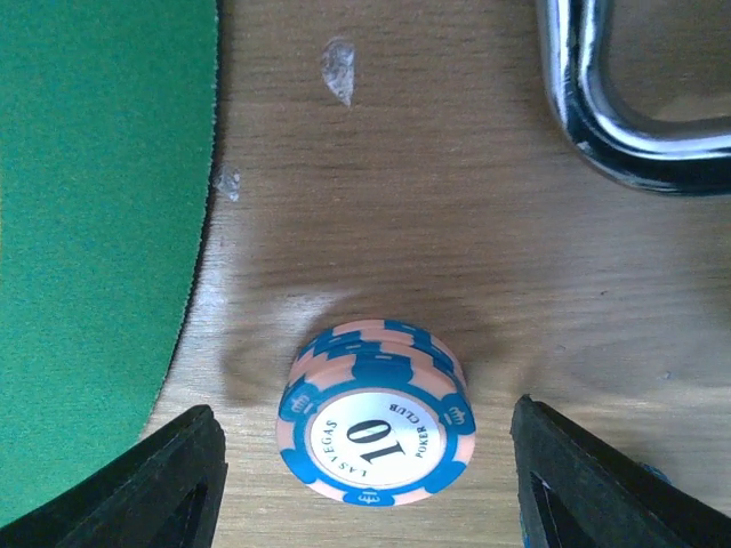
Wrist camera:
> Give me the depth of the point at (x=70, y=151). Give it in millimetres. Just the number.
76
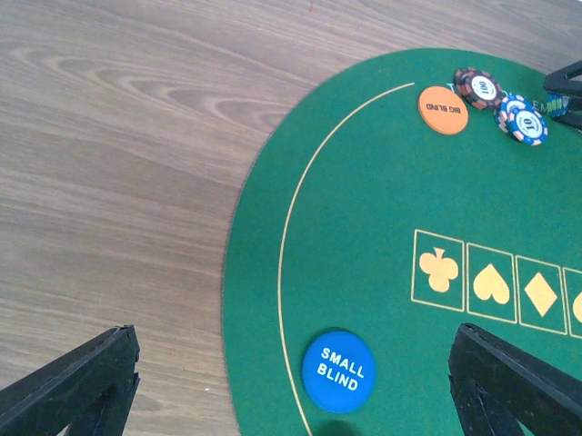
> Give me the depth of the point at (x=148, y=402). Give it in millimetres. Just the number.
201
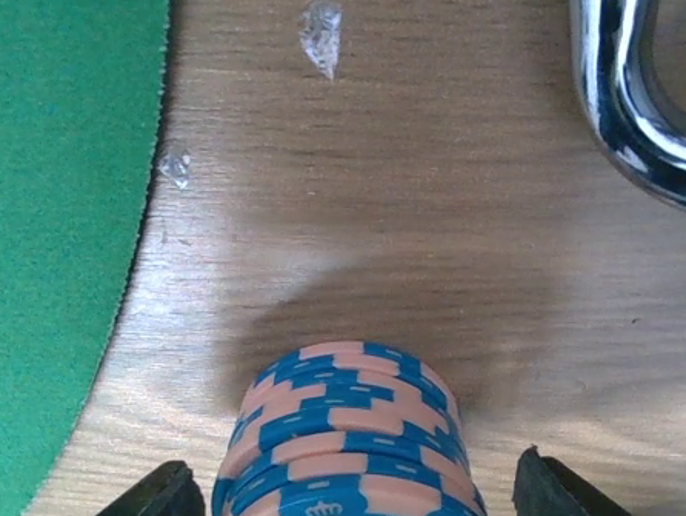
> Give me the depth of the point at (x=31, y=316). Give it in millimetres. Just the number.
97
